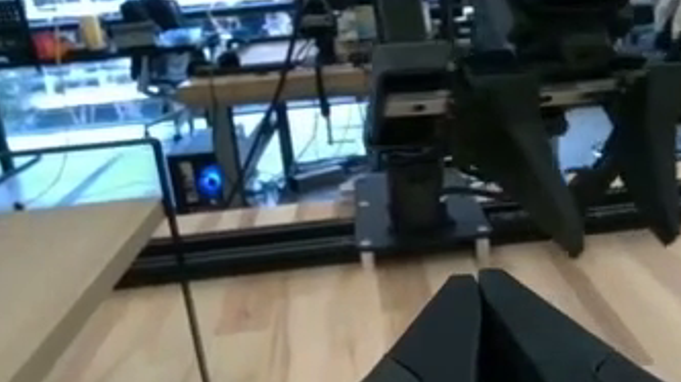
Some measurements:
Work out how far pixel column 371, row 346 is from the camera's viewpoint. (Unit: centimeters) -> 48.3 centimeters.
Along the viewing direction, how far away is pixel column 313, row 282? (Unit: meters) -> 0.594 meters.
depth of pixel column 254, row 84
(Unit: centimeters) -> 183.2 centimeters.
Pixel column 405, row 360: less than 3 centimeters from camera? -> No.
